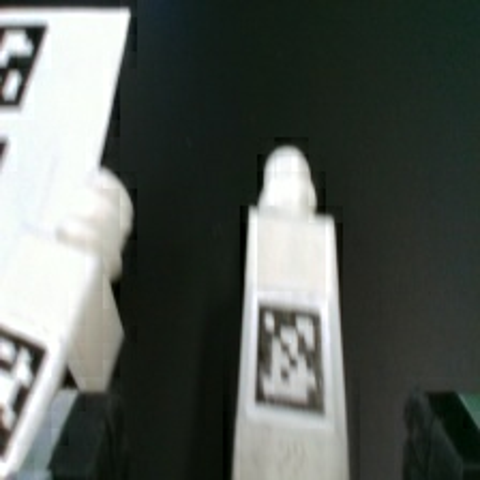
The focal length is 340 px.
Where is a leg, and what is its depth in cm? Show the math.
Location: (290, 301)
Opposite edges: (243, 312), (339, 312)
Size in pixels = 339 - 243 = 96 px
True size ≈ 2.9 cm
Distance from the camera = focal length * true size / size in pixels = 340 * 2.9 / 96 = 10.3 cm
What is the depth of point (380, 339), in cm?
13.6
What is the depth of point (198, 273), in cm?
14.5
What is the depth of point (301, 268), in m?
0.109
